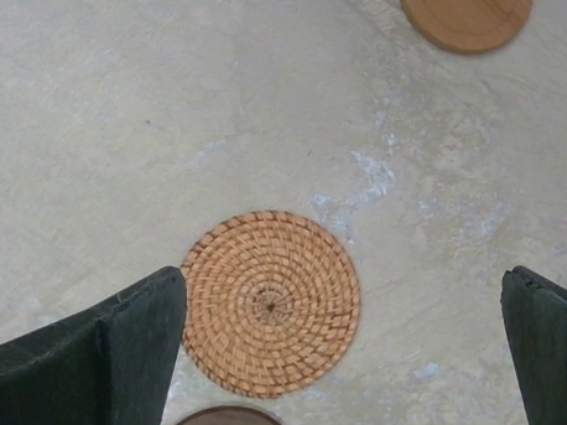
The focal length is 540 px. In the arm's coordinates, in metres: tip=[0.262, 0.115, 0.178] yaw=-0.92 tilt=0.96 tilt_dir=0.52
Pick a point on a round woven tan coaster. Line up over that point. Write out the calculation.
Round woven tan coaster: pixel (268, 268)
Going straight down, the gripper lands at: (296, 262)
Offset right in the picture ≈ -0.017 m
Offset up in the picture ≈ -0.004 m
Picture right, in the arm's axes = (cos(yaw), sin(yaw)) = (cos(-0.92), sin(-0.92)) = (0.606, -0.796)
Picture up, in the arm's axes = (-sin(yaw), cos(yaw)) = (0.796, 0.606)
Move = offset right * picture right + offset up * picture up = -0.017 * (0.606, -0.796) + (-0.004) * (0.796, 0.606) = (-0.013, 0.011) m
New position = tip + move = (0.262, 0.115) + (-0.013, 0.011) = (0.249, 0.126) m
Length of the move = sqrt((-0.013)^2 + 0.011^2) = 0.017 m
Lined up before the move (within 0.02 m)? 0.017 < 0.02, so yes
